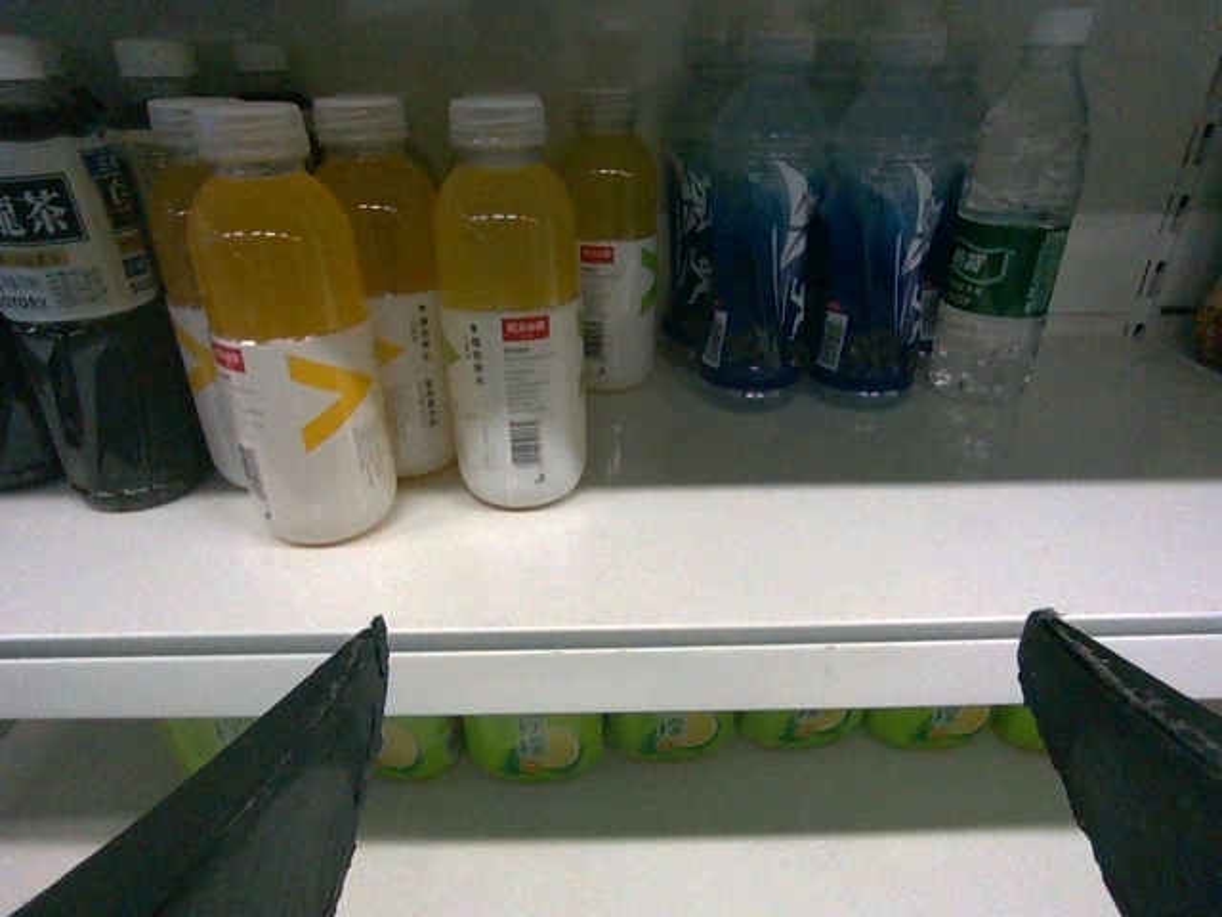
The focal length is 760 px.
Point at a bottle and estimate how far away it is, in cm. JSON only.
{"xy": [506, 234], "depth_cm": 32.6}
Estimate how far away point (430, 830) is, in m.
0.520
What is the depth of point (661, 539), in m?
0.370
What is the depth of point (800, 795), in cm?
54.4
